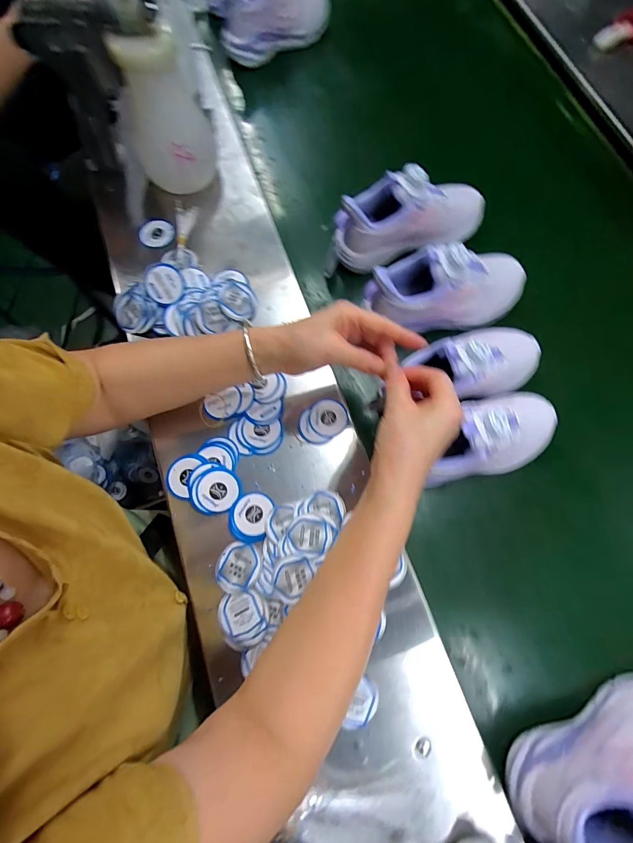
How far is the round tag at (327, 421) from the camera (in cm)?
45.1
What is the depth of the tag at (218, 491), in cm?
41.3
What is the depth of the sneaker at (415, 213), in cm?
48.9
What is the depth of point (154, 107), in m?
0.424
